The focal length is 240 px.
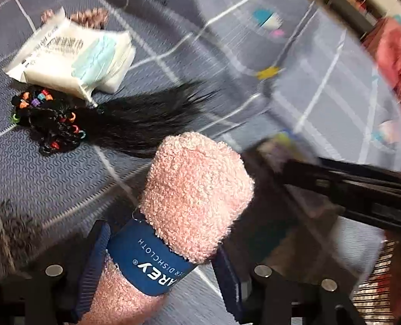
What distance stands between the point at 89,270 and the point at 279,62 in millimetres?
305

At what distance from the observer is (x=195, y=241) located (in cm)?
9.8

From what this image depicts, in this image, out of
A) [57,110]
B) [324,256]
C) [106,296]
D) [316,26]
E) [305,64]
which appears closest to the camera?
[106,296]

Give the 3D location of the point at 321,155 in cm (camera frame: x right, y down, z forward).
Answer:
(14.0, -0.8, 24.7)

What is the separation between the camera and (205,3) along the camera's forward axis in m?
0.26

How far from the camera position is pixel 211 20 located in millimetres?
259

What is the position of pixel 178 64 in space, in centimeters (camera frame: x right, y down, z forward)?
(-2.1, -10.7, 24.0)

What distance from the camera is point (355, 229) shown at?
225mm

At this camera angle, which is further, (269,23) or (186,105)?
(269,23)

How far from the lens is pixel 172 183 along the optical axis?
10.6 centimetres

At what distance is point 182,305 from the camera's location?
156mm

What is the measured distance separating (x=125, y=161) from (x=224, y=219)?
0.11 meters

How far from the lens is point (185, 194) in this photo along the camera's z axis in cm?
10.3

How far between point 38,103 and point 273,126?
0.23 m

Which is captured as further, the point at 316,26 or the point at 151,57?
the point at 316,26

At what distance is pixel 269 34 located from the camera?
0.31m

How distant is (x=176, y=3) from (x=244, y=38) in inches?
4.07

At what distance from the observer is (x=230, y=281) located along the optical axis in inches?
3.16

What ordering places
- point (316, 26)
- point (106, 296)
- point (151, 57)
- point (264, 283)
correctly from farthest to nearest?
1. point (316, 26)
2. point (151, 57)
3. point (106, 296)
4. point (264, 283)

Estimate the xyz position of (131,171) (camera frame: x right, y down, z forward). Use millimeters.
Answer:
(-55, 8, 185)

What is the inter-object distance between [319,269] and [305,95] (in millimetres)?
207

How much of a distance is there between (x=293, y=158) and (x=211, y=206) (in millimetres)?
104

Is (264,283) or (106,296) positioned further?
(106,296)
